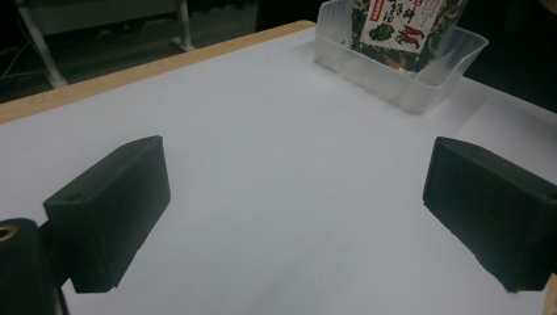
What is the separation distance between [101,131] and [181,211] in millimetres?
151

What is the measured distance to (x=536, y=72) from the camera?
50.9 centimetres

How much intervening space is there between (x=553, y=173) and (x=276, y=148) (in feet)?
1.179

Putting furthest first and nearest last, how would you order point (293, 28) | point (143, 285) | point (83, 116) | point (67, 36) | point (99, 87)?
1. point (67, 36)
2. point (293, 28)
3. point (99, 87)
4. point (83, 116)
5. point (143, 285)

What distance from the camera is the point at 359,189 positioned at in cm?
30.6

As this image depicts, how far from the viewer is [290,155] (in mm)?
332

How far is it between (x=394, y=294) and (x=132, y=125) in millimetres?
324

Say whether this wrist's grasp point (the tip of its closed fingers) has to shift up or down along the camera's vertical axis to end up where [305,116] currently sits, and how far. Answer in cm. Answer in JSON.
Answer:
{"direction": "up", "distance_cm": 5.2}

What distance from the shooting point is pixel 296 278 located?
0.229 metres

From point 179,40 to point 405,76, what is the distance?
185.2 cm

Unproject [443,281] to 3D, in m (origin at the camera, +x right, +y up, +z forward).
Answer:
(0.140, -0.106, 0.241)

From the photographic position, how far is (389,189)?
1.022 ft

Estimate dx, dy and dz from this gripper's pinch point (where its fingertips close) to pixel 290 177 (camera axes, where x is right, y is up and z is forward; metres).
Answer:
(0.009, -0.026, 0.199)

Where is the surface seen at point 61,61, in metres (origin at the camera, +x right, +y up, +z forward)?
(-1.235, 0.550, 1.605)

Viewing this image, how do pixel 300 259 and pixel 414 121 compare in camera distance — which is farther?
pixel 414 121

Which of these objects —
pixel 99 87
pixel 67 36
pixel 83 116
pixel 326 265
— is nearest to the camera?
pixel 326 265

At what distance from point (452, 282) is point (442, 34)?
1.071 feet

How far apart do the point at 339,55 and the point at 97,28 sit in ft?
6.455

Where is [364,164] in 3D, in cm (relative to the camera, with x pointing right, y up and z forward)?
(10.1, -0.8, 33.5)

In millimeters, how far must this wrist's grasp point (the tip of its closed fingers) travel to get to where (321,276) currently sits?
164

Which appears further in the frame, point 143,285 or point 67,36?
point 67,36

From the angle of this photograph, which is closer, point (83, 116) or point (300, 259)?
point (300, 259)

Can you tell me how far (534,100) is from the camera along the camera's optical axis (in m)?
0.523

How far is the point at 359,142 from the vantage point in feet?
1.193

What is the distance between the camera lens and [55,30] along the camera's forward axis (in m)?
1.343

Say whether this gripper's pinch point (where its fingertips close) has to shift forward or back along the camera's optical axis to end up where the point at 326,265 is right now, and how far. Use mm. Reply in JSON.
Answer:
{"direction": "forward", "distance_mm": 132}

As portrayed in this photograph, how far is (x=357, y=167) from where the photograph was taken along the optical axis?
331 millimetres
